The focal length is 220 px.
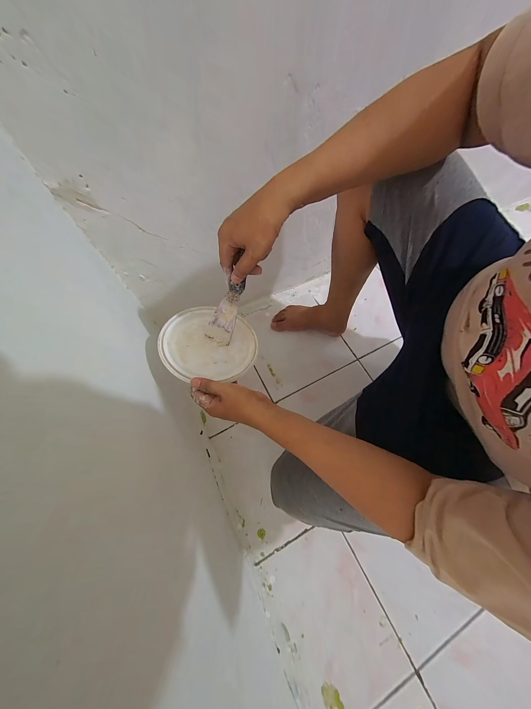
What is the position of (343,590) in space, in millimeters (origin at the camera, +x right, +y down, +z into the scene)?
(173, 522, 496)

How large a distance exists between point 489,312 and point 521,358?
6.2 centimetres

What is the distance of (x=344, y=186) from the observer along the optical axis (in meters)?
0.287

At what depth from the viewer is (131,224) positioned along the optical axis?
393 mm

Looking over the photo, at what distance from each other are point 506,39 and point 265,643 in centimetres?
93.2

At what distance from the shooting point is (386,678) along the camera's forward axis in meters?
0.457

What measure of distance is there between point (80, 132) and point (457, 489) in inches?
23.85

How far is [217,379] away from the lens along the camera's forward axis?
38.2cm

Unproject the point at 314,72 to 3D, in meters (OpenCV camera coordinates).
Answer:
(0.072, -0.411, 0.327)

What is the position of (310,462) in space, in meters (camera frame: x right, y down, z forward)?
(0.063, 0.150, 0.311)

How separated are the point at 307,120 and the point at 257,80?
107mm

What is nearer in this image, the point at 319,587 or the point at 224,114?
the point at 224,114

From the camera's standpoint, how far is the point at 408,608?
0.498m

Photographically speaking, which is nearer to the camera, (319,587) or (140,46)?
(140,46)

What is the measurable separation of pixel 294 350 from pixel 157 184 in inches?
20.36

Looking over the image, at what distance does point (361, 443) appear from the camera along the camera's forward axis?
0.324 meters

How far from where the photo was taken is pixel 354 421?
388mm

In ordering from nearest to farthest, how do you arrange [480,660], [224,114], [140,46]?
1. [140,46]
2. [224,114]
3. [480,660]

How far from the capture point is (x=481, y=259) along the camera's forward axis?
15.33 inches

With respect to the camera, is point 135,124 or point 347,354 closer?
point 135,124

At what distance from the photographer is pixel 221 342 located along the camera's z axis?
42.7 centimetres

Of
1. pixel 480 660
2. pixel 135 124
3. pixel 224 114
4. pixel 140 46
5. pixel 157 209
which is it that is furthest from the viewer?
pixel 480 660

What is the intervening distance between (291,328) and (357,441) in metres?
0.446
